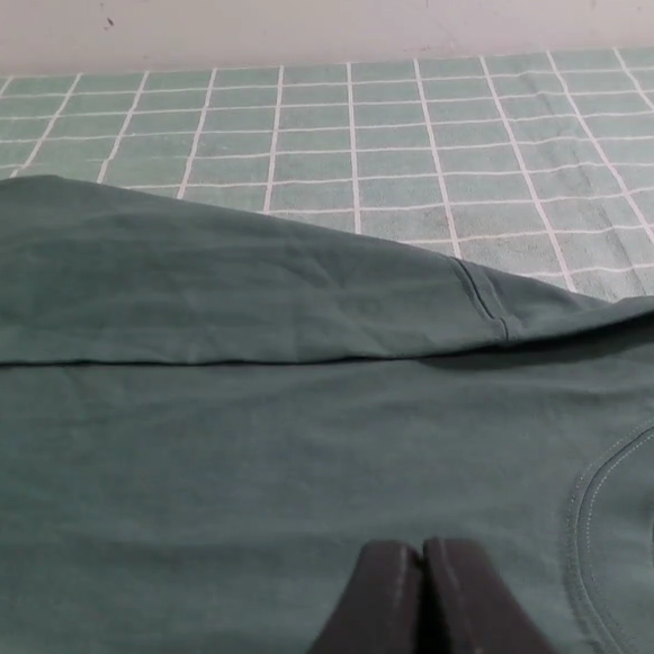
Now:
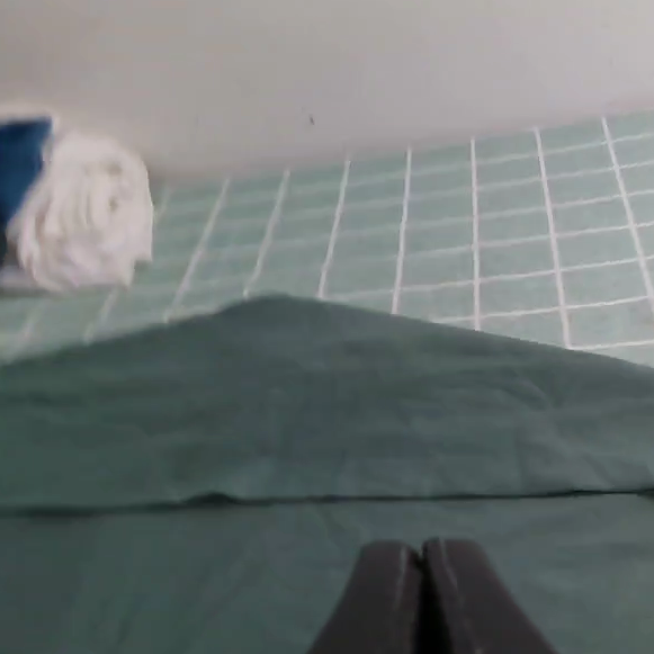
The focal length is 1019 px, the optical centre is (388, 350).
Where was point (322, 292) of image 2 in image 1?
[100, 180]
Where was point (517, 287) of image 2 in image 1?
[311, 190]
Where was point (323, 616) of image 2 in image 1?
[55, 461]
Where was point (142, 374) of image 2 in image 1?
out of view
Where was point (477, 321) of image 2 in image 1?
[266, 213]
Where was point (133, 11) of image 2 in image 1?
out of view
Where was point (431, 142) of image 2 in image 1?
[238, 68]
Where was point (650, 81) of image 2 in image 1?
[462, 32]
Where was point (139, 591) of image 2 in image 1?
out of view
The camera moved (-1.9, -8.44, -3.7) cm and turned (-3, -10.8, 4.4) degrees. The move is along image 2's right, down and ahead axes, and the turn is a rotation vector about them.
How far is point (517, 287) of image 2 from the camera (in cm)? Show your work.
Match in image 1: (311, 190)
Lens distortion: small
Without the rotation = (311, 190) rotated by (3, 10.8, -4.4) degrees = (489, 133)
Shift in y = 133 − 287 = -154 px
Pixels from centre = 133 − 350 = -217 px
Depth = (focal length × move down − pixels from centre × move ahead) ÷ shift = (1019 × (-8.44) − (-217) × (-3.7)) ÷ (-154) = (-8600.36 − 802.9) ÷ (-154) = -9403.26 ÷ (-154) = 61.1 cm
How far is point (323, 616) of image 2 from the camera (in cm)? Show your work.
Match in image 1: (55, 461)
Lens distortion: small
Without the rotation = (55, 461) rotated by (3, 10.8, -4.4) degrees = (265, 421)
Shift in y = 421 − 616 = -195 px
Pixels from centre = 421 − 350 = 71 px
Depth = (focal length × move down − pixels from centre × move ahead) ÷ shift = (1019 × (-8.44) − 71 × (-3.7)) ÷ (-195) = (-8600.36 − (-262.7)) ÷ (-195) = -8337.66 ÷ (-195) = 42.8 cm
